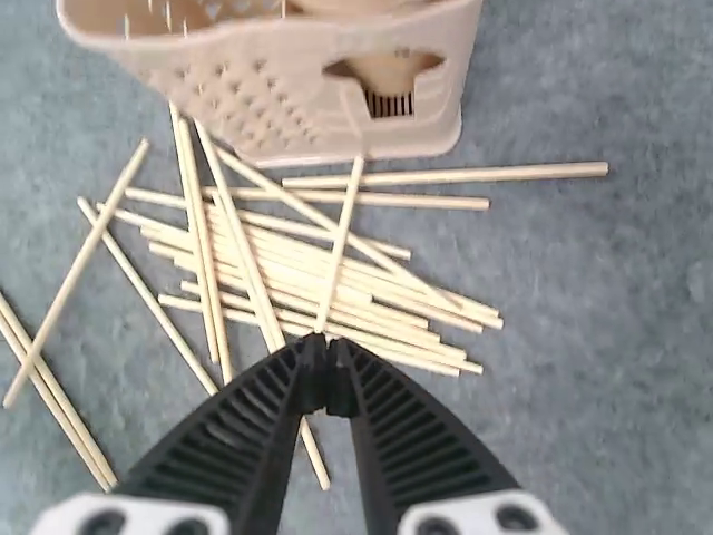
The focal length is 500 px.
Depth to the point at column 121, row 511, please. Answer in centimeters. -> 7.2 cm
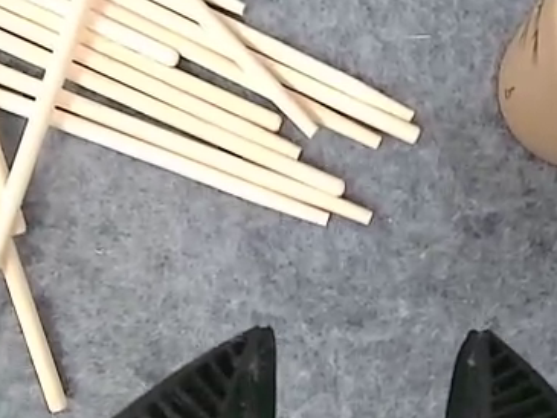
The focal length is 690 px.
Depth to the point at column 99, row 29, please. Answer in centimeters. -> 21.8 cm
